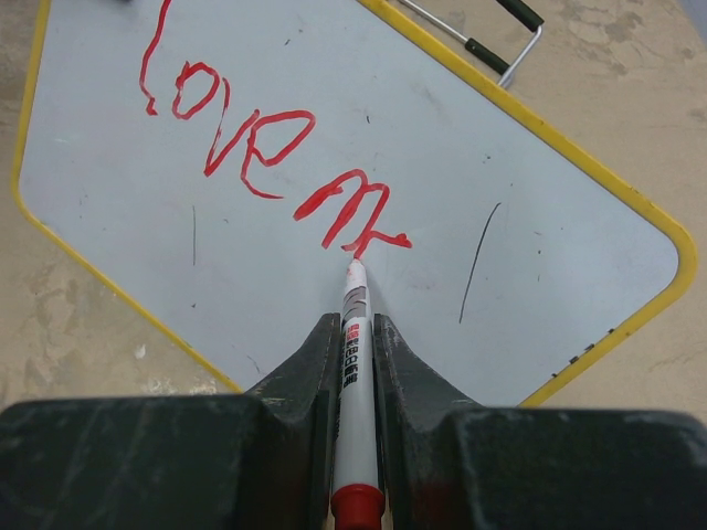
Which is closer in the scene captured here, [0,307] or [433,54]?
[433,54]

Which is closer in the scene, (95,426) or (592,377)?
(95,426)

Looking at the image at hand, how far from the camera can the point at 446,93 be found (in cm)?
15.6

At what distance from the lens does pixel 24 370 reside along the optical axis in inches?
12.30

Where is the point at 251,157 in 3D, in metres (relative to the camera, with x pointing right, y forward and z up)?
(-0.049, 0.191, 0.051)

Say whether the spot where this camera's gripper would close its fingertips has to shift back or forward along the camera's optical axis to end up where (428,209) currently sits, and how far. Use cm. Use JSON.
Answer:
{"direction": "forward", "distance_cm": 2.2}

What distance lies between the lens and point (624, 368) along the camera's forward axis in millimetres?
345

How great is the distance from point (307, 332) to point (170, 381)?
16.1 centimetres

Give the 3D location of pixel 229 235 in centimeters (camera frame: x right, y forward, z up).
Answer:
(-6.5, 21.1, 1.8)

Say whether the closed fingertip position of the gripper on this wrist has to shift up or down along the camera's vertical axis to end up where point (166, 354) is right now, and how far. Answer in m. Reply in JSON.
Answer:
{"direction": "down", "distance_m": 0.044}

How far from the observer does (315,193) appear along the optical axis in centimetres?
18.7

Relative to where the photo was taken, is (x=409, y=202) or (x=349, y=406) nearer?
(x=349, y=406)

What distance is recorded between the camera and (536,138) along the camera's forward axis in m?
0.151

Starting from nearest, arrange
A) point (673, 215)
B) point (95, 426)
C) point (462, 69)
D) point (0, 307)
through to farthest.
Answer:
point (95, 426) → point (462, 69) → point (0, 307) → point (673, 215)

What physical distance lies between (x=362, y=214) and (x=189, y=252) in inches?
3.93

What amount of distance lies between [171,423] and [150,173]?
0.692 ft

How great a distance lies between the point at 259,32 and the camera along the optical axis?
0.561ft

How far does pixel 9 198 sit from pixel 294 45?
1.032ft

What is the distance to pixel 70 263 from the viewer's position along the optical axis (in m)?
0.336

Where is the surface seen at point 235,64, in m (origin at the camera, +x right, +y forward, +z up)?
(-0.053, 0.179, 0.086)

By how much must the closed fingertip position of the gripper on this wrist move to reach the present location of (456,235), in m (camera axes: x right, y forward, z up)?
(0.039, 0.022, 0.032)

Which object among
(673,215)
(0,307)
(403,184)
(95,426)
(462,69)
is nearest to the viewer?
(95,426)

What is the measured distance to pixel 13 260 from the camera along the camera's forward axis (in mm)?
333

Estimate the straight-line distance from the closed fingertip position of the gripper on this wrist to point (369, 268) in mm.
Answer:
44

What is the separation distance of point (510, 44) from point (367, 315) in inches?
15.64

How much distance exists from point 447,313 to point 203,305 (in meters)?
0.132

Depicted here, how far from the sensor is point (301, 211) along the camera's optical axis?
0.192 metres
